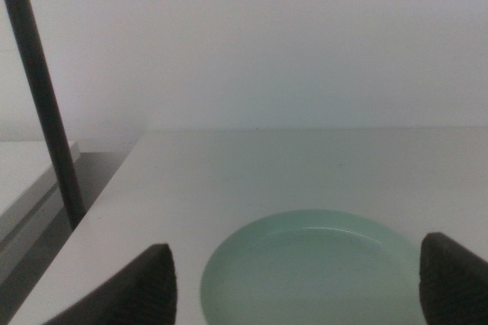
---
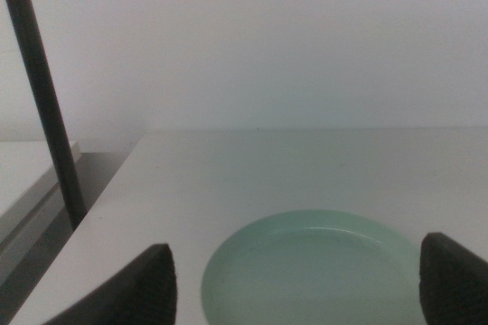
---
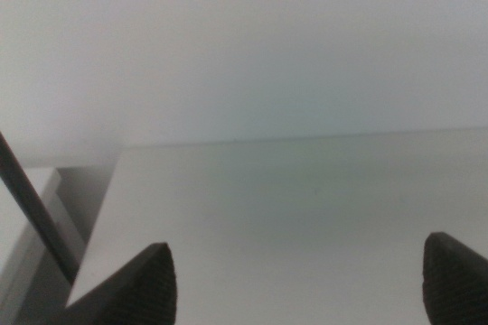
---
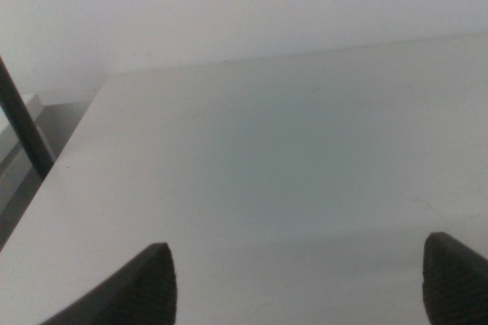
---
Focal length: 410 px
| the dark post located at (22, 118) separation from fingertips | 359 mm |
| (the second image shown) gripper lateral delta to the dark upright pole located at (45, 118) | Left by 235 mm |
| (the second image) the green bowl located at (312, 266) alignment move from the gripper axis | Right by 16 mm, then down by 149 mm |
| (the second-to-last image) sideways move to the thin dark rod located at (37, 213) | Left by 254 mm |
